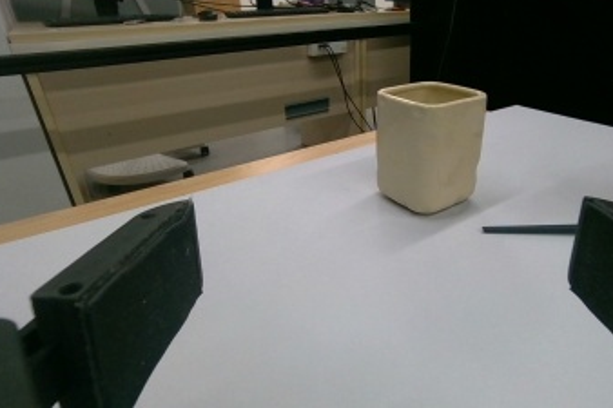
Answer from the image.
Operator: To get to the brush handle located at <528, 229> in this view, which way must the cup located at <430, 145> slide, left or right? Answer in JSON.
Robot: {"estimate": "right"}
Operator: Suppose the fingers open to 200 mm. Is the cup located at <430, 145> narrow enough to slip between them? Answer in JSON.
Robot: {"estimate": true}
Operator: For moving the cup located at <430, 145> to the brush handle located at <528, 229>, state the direction in the image: up or down. Answer in JSON.
Robot: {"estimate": "down"}
